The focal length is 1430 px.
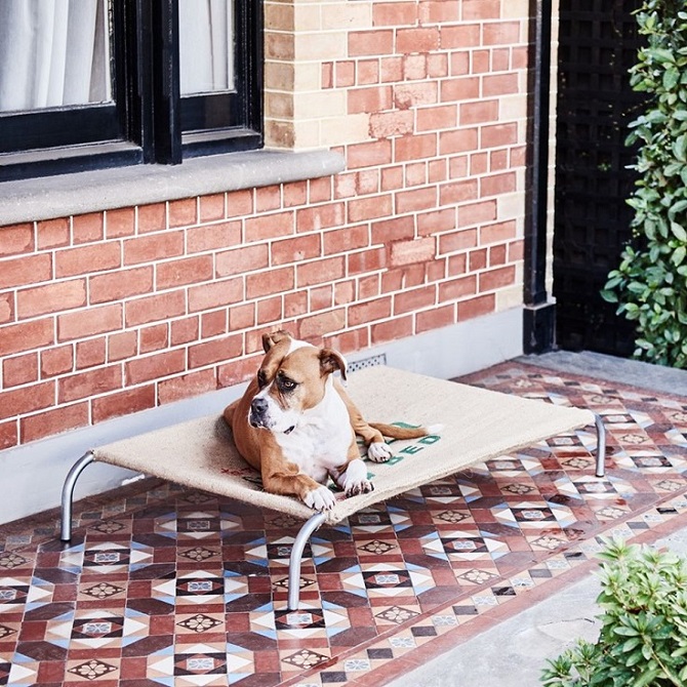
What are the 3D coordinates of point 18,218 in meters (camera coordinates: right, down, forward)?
(-1.02, -0.39, 4.47)

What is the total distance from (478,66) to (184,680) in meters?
3.48

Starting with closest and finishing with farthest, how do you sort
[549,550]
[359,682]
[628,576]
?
[628,576], [359,682], [549,550]

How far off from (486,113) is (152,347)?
2.10m

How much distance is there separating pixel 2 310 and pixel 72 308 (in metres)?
0.28

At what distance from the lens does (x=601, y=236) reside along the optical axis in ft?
24.3

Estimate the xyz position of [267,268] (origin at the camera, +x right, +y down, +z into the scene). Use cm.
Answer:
(-29, -29, 545)

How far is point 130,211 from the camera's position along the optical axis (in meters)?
4.88

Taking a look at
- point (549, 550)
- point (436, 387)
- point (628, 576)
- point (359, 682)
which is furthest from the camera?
point (436, 387)

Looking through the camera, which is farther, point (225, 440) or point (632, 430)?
point (632, 430)

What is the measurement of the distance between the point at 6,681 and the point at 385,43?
10.4 ft

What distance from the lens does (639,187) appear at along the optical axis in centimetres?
728

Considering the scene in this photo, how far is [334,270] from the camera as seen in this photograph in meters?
5.76

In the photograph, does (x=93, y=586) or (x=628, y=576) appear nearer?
(x=628, y=576)

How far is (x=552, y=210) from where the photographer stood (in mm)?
6871

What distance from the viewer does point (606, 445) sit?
5.52 m

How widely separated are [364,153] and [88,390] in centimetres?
161

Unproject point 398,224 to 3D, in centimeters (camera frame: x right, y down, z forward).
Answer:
(23, -50, 602)

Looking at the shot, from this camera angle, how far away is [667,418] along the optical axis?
5.85m

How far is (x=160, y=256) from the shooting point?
5.02 m

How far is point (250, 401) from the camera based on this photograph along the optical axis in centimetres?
459

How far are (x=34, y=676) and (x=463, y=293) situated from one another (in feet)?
10.8

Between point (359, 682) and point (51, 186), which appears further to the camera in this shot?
point (51, 186)
